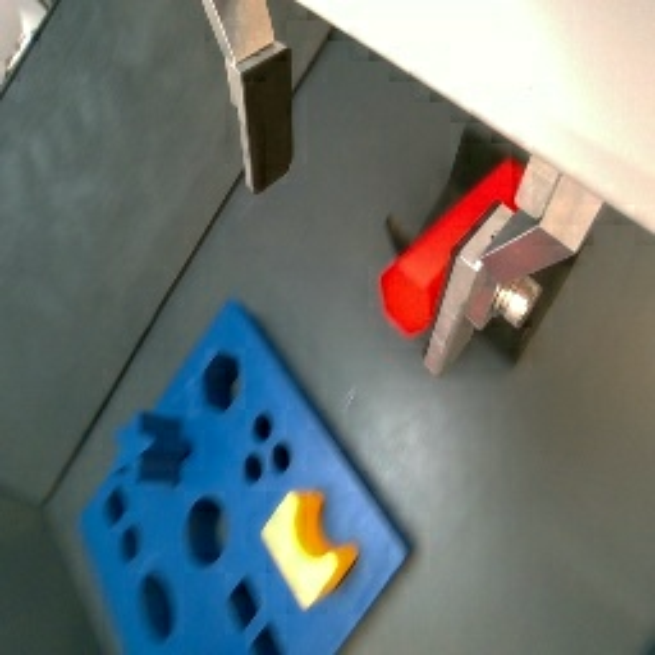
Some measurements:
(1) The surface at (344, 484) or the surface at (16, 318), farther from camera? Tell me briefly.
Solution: The surface at (16, 318) lies farther out.
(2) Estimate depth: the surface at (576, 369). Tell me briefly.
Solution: Roughly 314 millimeters from the viewpoint.
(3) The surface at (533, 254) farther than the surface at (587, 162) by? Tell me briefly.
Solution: By about 29 millimeters.
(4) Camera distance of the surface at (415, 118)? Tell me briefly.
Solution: Roughly 409 millimeters from the viewpoint.
